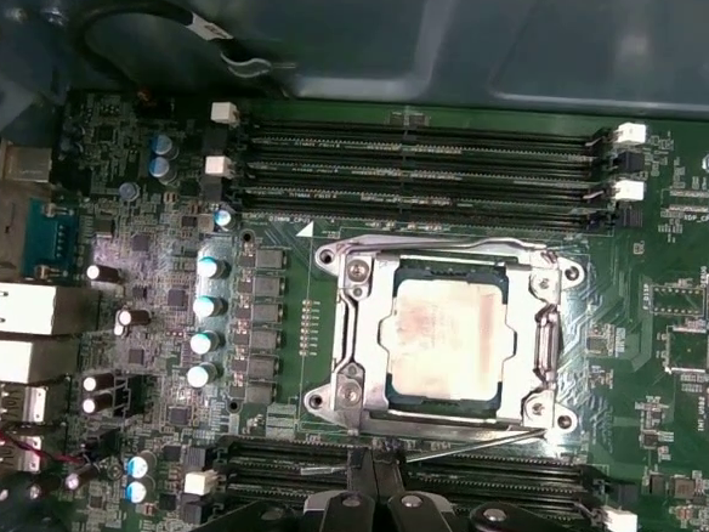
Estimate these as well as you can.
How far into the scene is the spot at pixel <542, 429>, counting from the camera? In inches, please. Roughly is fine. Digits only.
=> 7
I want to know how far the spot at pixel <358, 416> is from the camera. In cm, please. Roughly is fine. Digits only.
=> 18
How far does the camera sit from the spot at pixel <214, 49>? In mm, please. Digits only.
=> 167
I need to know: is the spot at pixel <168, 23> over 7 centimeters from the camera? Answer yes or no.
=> Yes
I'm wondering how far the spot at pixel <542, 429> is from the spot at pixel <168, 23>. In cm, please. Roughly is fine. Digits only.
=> 19
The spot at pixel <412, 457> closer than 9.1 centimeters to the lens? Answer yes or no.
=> No
